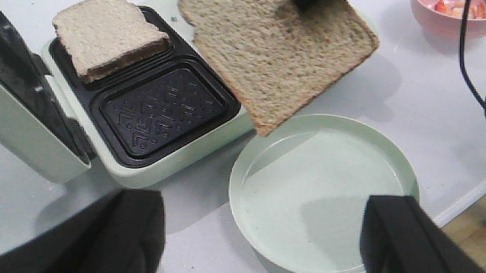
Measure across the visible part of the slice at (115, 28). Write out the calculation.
True size ≈ 9.8 cm
Endpoints: (67, 51), (143, 16)
Apparent size = sqrt((143 - 67)^2 + (51 - 16)^2) = 84 px
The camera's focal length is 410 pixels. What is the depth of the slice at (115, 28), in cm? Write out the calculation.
Depth = focal length * true size / apparent size = 410 * 9.8 / 84 = 47.8 cm
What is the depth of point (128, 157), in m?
0.40
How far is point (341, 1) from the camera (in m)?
0.29
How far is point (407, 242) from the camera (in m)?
0.09
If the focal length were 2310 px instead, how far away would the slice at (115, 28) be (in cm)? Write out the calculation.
Depth = focal length * true size / apparent size = 2310 * 9.8 / 84 = 269.5 cm
